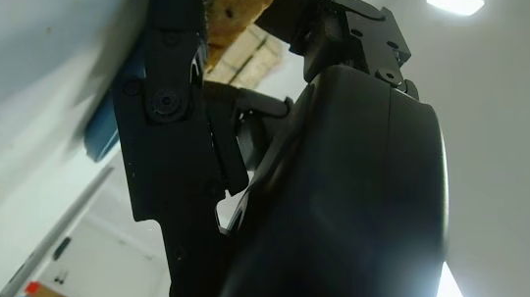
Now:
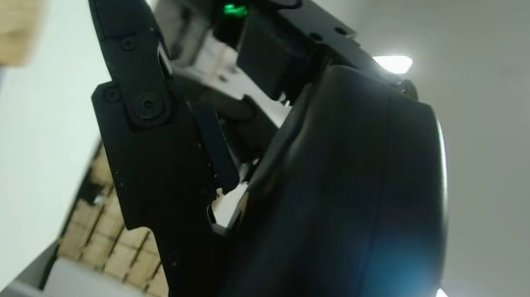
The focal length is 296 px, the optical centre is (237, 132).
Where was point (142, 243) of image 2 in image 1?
hidden
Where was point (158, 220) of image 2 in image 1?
on the gripper
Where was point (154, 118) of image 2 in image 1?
on the gripper
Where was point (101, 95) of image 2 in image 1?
on the gripper
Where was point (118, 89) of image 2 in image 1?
on the gripper
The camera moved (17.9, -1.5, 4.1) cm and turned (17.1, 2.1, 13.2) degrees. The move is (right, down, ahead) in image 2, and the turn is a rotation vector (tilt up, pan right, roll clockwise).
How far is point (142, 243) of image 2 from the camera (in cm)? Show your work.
Match in image 1: hidden, so can't triangulate
Estimated depth ≈ 307.5 cm
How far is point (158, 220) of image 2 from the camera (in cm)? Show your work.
Match in image 1: it moves with the camera, so can't triangulate
Estimated depth ≈ 7.3 cm
